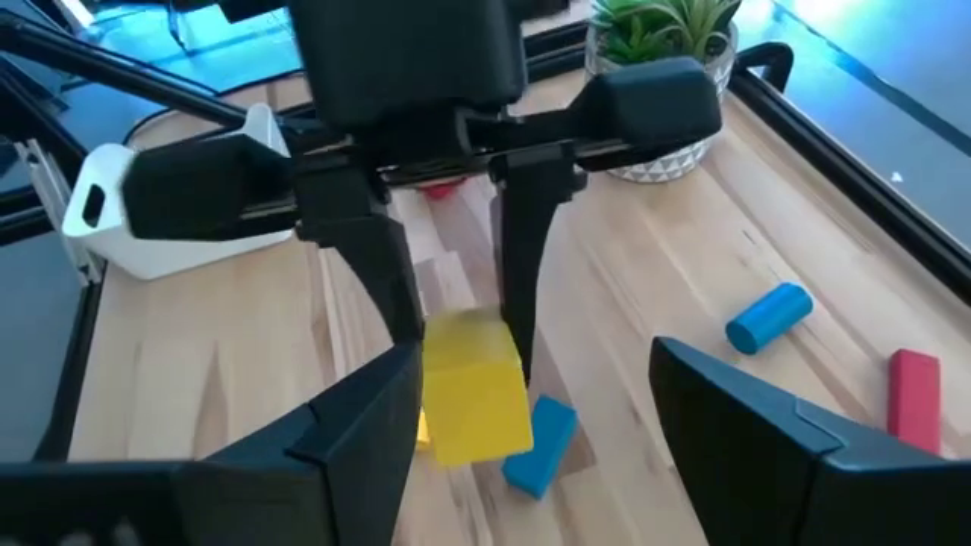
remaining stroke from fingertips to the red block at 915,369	208 mm
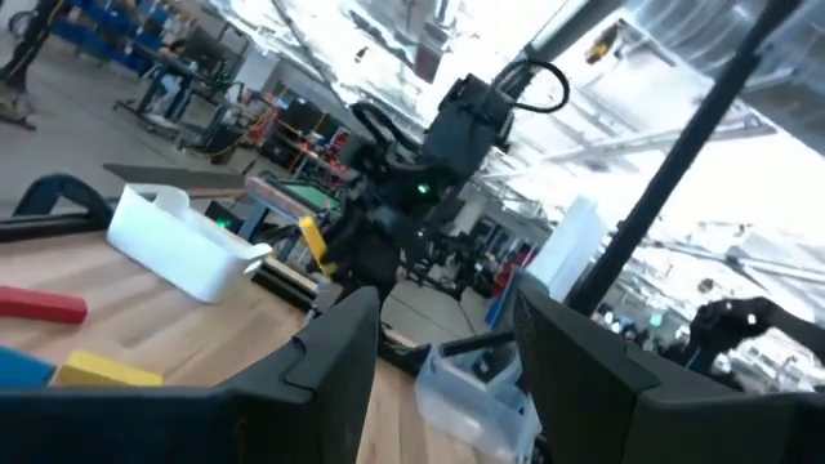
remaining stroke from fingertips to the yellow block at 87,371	172 mm
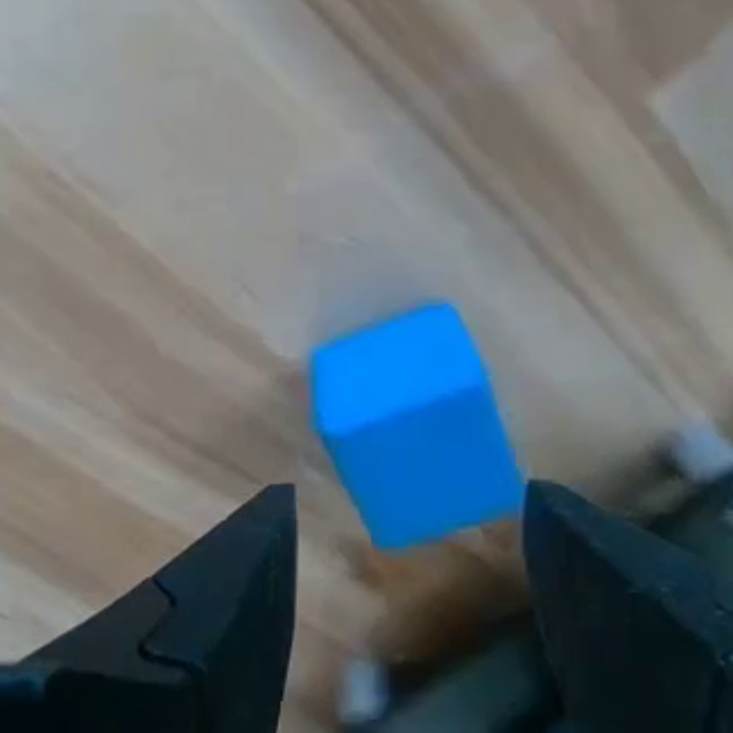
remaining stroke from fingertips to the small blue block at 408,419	21 mm
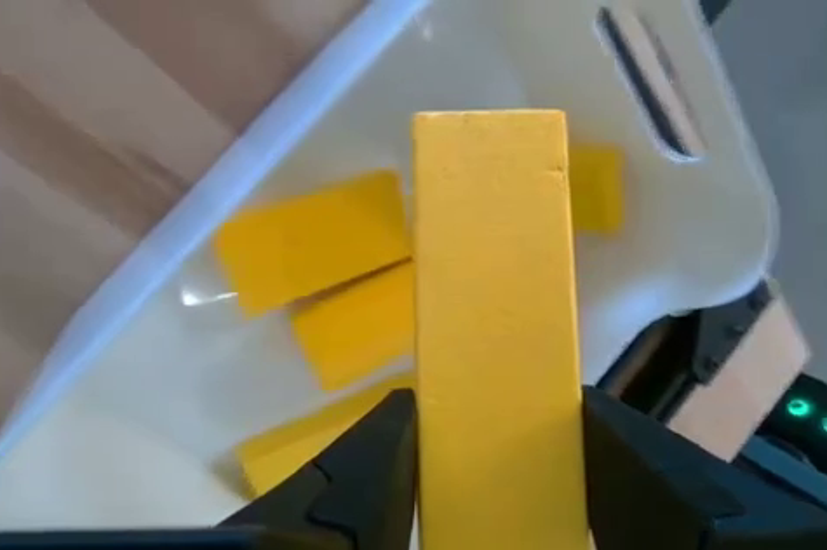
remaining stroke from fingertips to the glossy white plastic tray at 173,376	77 mm
